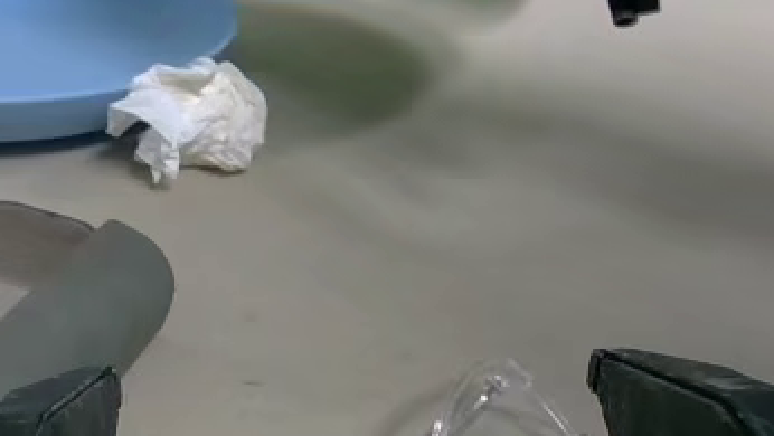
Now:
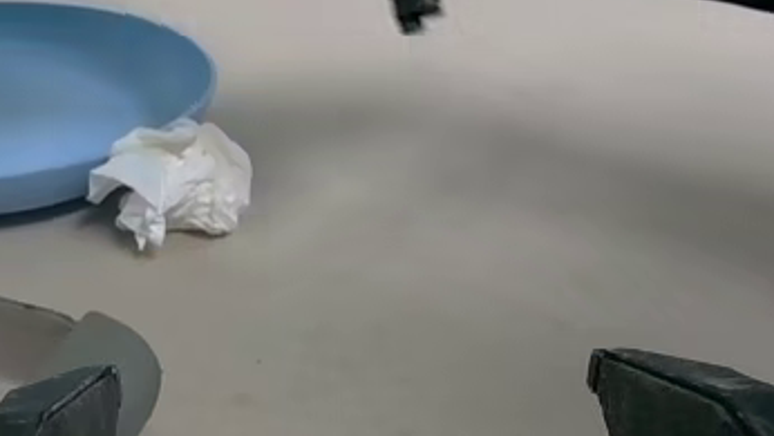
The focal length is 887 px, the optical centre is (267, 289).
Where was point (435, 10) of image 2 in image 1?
moved
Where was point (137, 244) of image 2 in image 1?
[152, 178]
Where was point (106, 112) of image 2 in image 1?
[128, 52]
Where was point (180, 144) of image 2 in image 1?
[197, 82]
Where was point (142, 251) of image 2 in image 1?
[157, 184]
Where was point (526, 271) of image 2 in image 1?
[531, 219]
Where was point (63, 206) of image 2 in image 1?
[83, 138]
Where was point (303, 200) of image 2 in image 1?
[317, 144]
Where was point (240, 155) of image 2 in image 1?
[256, 95]
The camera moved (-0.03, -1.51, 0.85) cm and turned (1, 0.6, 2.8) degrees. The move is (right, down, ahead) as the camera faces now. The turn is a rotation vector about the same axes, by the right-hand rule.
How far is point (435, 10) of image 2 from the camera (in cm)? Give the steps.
Same point in image 1: it moved, so can't triangulate
Depth by eye ≈ 24.7 cm
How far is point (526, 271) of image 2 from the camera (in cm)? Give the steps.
Same point in image 1: (531, 219)
Lens distortion: small
Corrected for the turn = (531, 219) rotated by (-1, -0.6, -2.8) degrees = (517, 222)
Parallax in y = 222 − 271 = -49 px
Pixels from centre = 222 − 289 = -67 px
Depth = (focal length × move down − pixels from centre × move ahead) / parallax = (887 × (-1.51) − (-67) × 0.85) / (-49) = (-1339.37 − (-56.95)) / (-49) = -1282.42 / (-49) = 26.2 cm
